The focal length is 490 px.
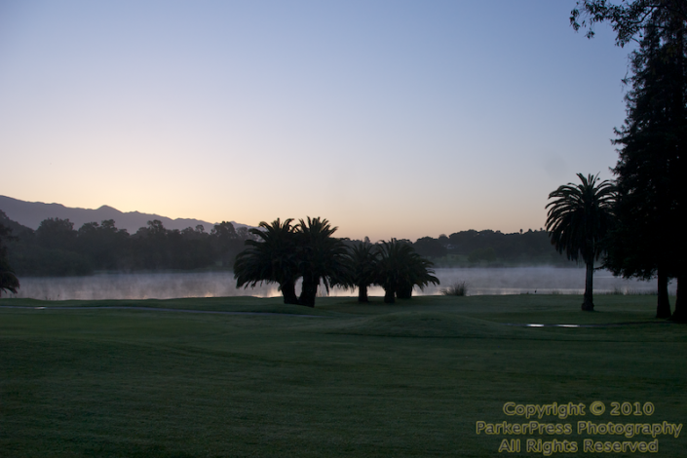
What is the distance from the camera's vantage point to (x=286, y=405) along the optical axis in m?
7.40

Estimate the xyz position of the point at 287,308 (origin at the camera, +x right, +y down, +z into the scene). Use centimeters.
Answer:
(-334, 477, 2945)

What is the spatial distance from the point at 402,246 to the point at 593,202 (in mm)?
16346

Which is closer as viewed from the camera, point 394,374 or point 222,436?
point 222,436

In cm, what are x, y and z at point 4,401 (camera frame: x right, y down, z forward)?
(-459, 234, 664)

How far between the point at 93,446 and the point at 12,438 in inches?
36.8

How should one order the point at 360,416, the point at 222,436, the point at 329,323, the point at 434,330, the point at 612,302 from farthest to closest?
the point at 612,302 > the point at 329,323 > the point at 434,330 > the point at 360,416 > the point at 222,436

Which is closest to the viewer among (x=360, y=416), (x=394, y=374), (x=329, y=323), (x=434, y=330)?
(x=360, y=416)

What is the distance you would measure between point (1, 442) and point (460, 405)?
608cm

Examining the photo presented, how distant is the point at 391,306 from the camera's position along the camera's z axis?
39.9 meters

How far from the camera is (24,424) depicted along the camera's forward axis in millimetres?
5867

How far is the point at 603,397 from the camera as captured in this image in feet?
28.5

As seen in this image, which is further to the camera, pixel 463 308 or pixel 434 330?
pixel 463 308

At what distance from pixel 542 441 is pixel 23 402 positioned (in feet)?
22.7

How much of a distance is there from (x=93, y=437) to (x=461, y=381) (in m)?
6.56

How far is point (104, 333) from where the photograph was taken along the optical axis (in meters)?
16.0

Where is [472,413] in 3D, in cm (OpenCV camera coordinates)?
(192, 275, 730)

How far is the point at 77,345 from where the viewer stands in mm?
10562

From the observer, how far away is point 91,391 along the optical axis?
751 cm

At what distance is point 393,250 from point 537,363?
3202cm

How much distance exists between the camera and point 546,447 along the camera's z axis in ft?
20.1

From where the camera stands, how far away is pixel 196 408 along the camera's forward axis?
22.7 feet
